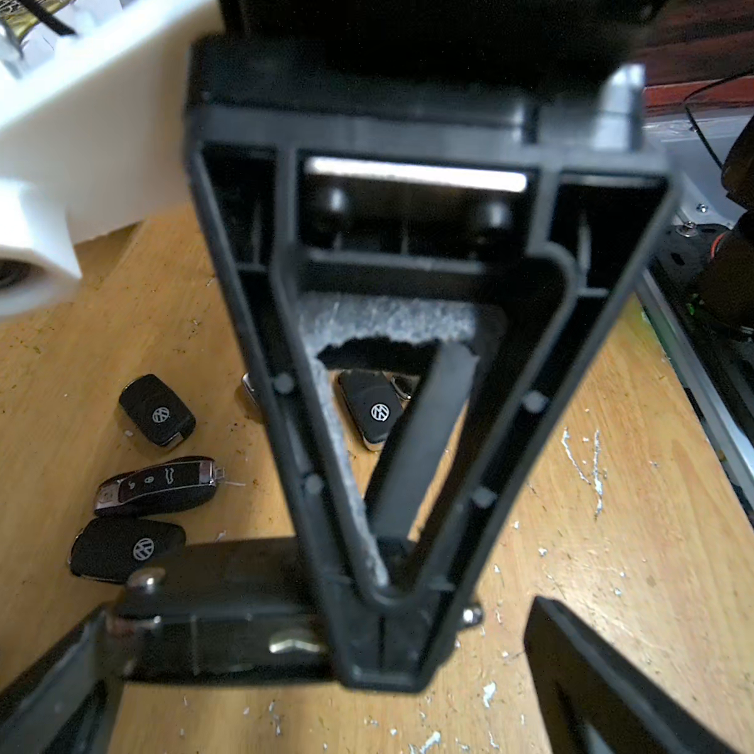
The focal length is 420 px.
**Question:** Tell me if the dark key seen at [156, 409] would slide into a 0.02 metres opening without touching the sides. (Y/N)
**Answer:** N

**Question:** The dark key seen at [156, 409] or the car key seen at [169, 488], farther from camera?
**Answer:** dark key

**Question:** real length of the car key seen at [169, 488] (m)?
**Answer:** 0.081

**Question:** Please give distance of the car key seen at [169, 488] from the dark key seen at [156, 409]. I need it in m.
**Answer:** 0.063

